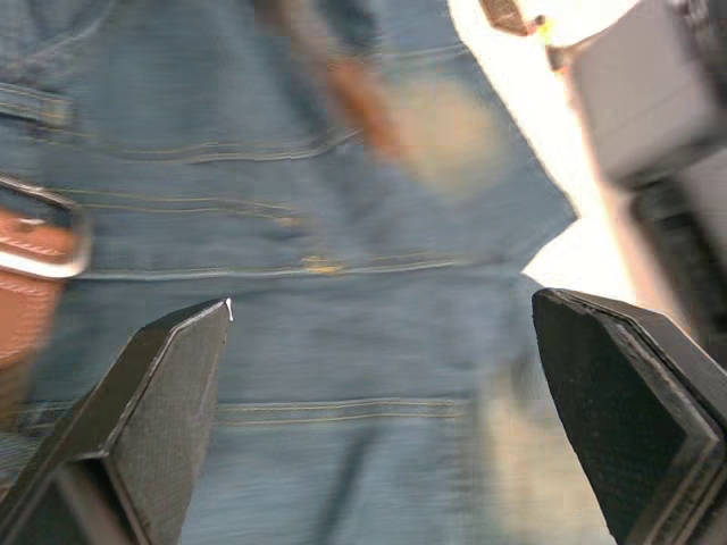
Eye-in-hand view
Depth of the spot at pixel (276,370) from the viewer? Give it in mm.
226
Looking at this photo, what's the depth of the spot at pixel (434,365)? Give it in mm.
268
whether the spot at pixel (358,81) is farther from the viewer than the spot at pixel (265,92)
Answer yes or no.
yes
